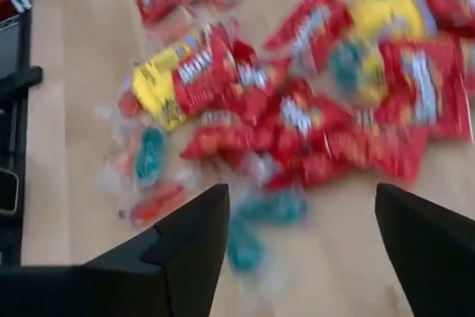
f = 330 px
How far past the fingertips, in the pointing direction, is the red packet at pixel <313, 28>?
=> Around 22.7 cm forward.
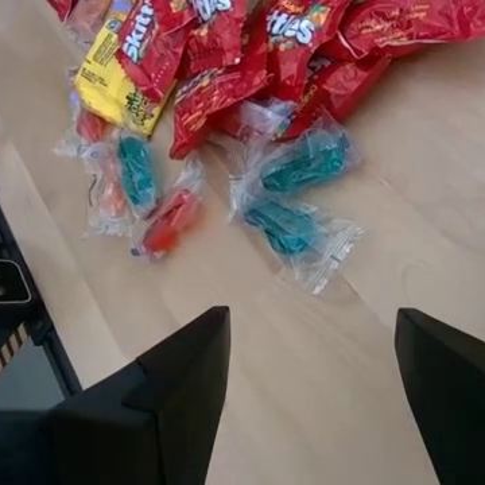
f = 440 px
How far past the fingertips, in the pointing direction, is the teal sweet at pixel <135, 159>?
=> Around 18.5 cm forward.
